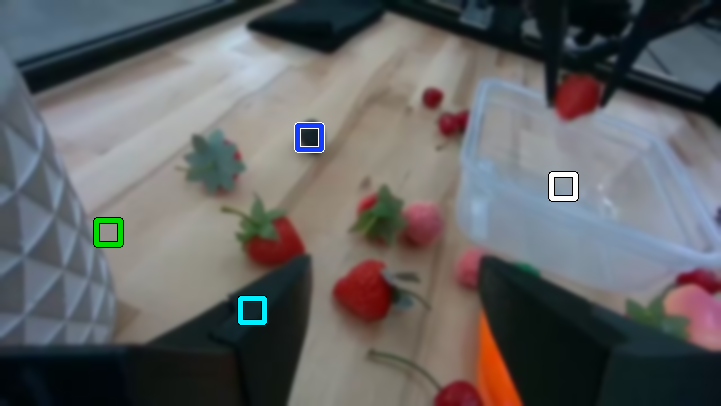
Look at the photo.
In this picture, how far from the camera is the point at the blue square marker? Looks like 30.8 cm.
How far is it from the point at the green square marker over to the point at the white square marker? About 37.2 cm.
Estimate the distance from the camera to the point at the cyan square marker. Approximately 7.0 cm.
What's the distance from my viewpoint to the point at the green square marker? The point at the green square marker sits about 22.0 cm away.
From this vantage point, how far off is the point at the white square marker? I'd say 34.9 cm.
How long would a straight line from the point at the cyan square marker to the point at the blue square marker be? The distance is about 25.2 cm.
